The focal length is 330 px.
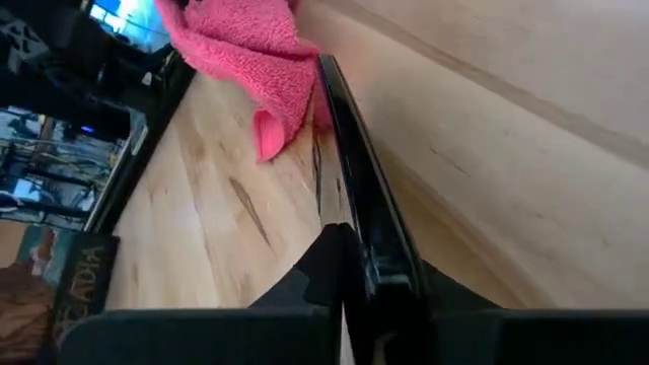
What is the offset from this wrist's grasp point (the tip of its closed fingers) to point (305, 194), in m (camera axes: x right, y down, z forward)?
(-0.024, -0.014, 0.099)

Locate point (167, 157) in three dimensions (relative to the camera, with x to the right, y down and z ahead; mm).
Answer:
(-208, -37, 426)

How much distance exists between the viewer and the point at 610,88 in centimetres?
11.2

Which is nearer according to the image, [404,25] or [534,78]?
[534,78]

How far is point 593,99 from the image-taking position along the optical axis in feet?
0.375

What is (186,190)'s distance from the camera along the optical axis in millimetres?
347

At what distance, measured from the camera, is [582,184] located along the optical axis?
0.110 meters

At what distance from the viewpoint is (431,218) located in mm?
145

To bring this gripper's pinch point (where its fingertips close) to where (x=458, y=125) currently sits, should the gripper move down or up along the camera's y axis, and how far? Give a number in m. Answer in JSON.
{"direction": "up", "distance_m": 0.047}

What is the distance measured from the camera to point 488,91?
0.466 ft

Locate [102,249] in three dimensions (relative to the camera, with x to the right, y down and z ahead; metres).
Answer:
(-0.335, 0.095, 0.485)

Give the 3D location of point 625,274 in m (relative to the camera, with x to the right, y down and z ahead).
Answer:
(0.089, 0.026, 0.097)

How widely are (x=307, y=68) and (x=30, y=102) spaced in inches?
30.03

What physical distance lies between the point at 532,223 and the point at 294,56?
17.5cm

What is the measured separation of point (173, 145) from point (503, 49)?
390 millimetres

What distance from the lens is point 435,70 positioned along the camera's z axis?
0.539ft

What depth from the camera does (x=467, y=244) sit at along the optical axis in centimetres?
13.1

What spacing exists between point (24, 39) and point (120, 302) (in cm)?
30.9

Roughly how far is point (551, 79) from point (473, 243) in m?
0.070

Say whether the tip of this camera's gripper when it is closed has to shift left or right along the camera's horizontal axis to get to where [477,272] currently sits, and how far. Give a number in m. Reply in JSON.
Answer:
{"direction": "right", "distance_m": 0.047}

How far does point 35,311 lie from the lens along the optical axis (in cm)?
41.1

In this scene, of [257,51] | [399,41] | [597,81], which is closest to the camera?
[597,81]

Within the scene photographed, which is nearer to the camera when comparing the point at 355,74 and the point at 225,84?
the point at 355,74

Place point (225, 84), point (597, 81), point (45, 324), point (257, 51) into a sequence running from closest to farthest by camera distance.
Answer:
1. point (597, 81)
2. point (257, 51)
3. point (225, 84)
4. point (45, 324)

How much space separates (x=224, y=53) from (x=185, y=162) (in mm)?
199

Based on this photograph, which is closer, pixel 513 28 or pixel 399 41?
pixel 513 28

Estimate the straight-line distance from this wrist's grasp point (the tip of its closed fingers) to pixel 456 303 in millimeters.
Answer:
52
